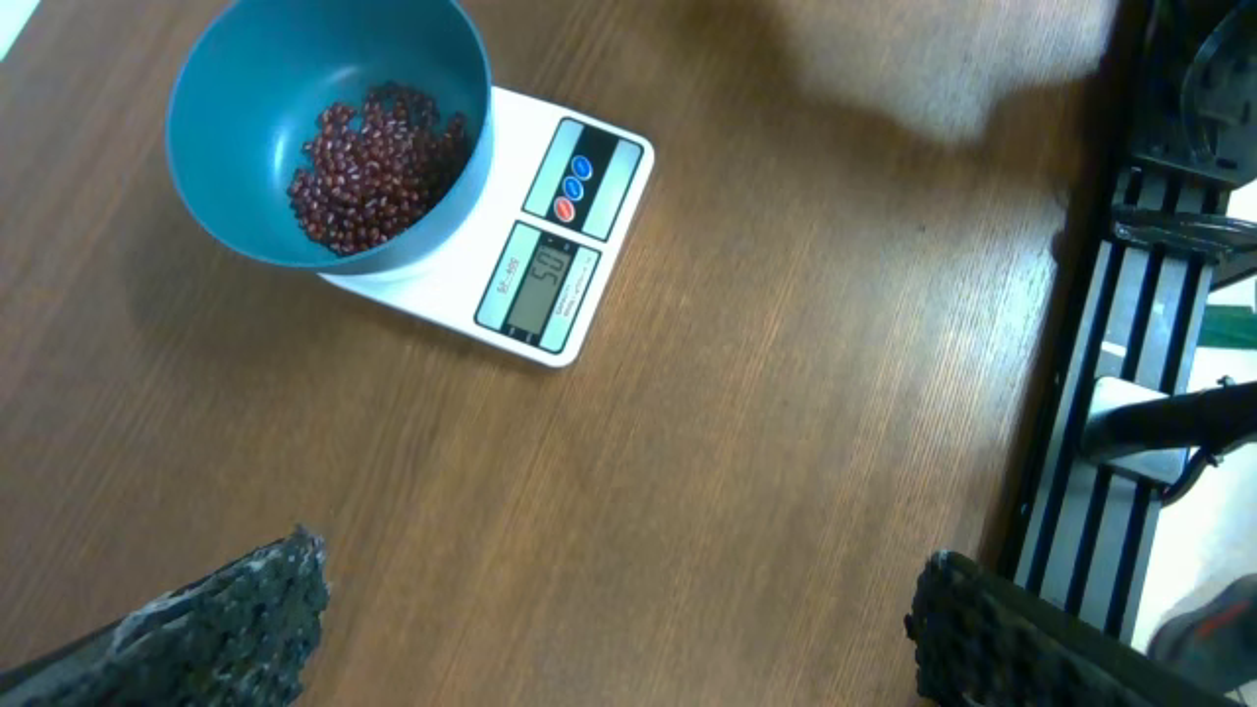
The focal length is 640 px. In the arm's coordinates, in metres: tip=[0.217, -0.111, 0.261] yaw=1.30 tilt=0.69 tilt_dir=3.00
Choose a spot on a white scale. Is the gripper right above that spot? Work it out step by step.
White scale: pixel (507, 285)
Where the gripper would land: (676, 523)
Gap right in the image ≈ -0.097 m
Gap up in the image ≈ 0.135 m
Image right, in the arm's axes = (cos(yaw), sin(yaw)) = (cos(1.30), sin(1.30)) = (0.267, 0.964)
Image up, in the arm's axes = (-sin(yaw), cos(yaw)) = (-0.964, 0.267)
Move = gap right * image right + gap up * image up = -0.097 * (0.267, 0.964) + 0.135 * (-0.964, 0.267) = (-0.156, -0.057) m
Goal = tip + move = (0.217, -0.111) + (-0.156, -0.057) = (0.061, -0.168) m
Length of the move = sqrt((-0.156)^2 + (-0.057)^2) = 0.166 m
Lined up (within 0.02 m)? 0.166 >= 0.02, so no
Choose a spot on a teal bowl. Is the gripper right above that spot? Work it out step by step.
Teal bowl: pixel (289, 55)
Where the gripper would land: (676, 523)
Gap right in the image ≈ -0.216 m
Gap up in the image ≈ 0.258 m
Image right, in the arm's axes = (cos(yaw), sin(yaw)) = (cos(1.30), sin(1.30)) = (0.267, 0.964)
Image up, in the arm's axes = (-sin(yaw), cos(yaw)) = (-0.964, 0.267)
Move = gap right * image right + gap up * image up = -0.216 * (0.267, 0.964) + 0.258 * (-0.964, 0.267) = (-0.306, -0.139) m
Goal = tip + move = (0.217, -0.111) + (-0.306, -0.139) = (-0.089, -0.250) m
Length of the move = sqrt((-0.306)^2 + (-0.139)^2) = 0.336 m
Lined up (within 0.02 m)? 0.336 >= 0.02, so no
